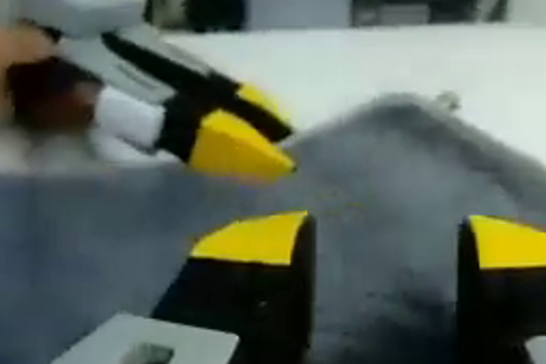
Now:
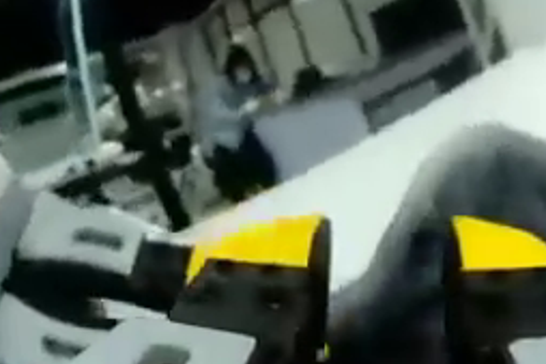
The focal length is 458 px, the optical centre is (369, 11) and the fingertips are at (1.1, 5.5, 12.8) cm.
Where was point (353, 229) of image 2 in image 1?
[300, 107]
